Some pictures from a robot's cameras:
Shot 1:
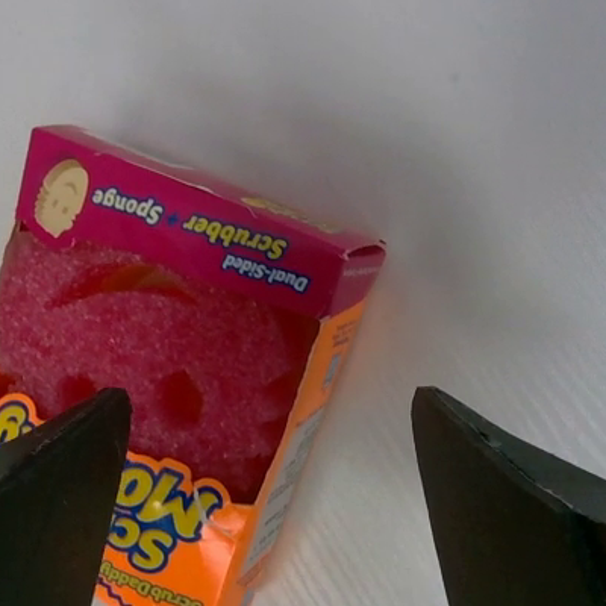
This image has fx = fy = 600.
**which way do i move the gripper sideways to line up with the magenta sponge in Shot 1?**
Left.

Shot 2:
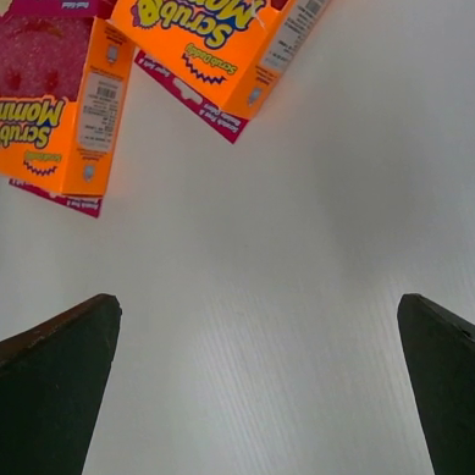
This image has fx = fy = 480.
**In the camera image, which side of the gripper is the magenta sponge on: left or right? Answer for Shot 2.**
Left.

